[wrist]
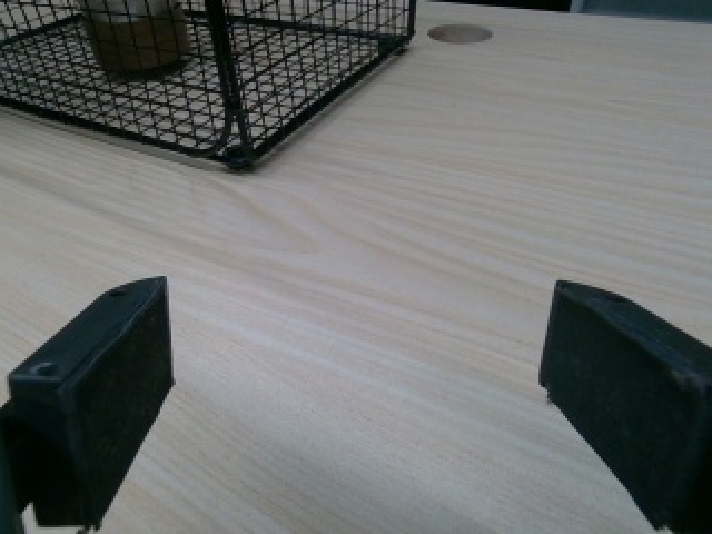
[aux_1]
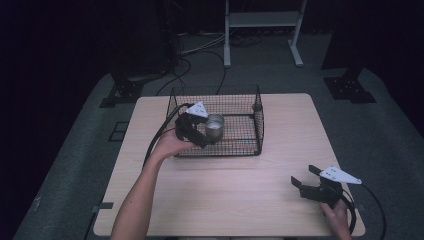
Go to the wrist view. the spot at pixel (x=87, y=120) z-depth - 26.9 cm
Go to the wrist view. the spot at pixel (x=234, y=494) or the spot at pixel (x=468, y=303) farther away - The spot at pixel (x=468, y=303)
